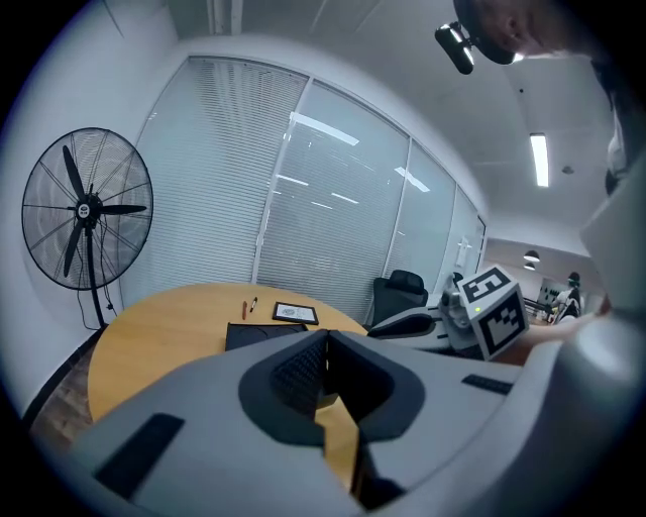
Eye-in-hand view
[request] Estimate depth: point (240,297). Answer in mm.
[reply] 696 mm.
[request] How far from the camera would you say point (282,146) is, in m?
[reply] 0.853 m.
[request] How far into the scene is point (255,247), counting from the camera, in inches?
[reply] 37.0 in.
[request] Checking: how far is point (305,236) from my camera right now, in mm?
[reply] 1042 mm.
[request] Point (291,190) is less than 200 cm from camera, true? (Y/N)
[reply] Y.
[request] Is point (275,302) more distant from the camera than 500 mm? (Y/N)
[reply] Y.
